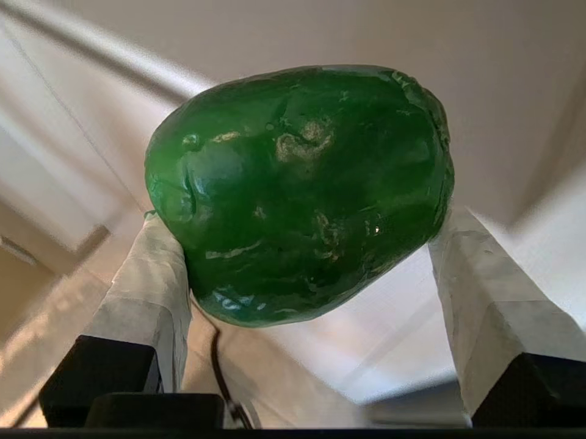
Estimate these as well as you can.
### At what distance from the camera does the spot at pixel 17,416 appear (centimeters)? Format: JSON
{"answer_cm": 114.4}

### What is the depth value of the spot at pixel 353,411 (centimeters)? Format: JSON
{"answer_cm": 116.1}

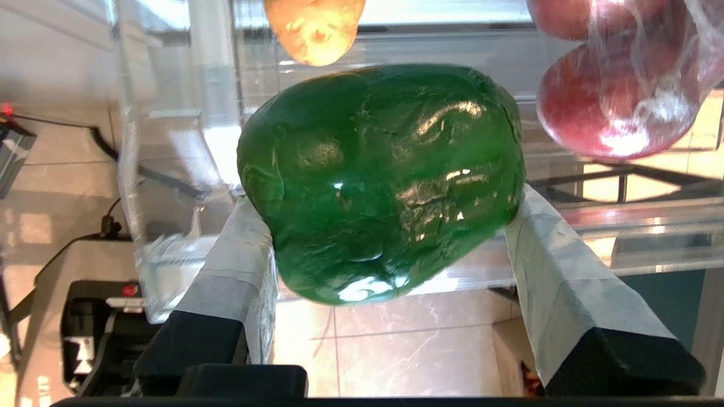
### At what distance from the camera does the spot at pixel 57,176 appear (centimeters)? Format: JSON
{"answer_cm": 105.6}

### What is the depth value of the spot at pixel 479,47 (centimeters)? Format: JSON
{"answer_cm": 34.0}

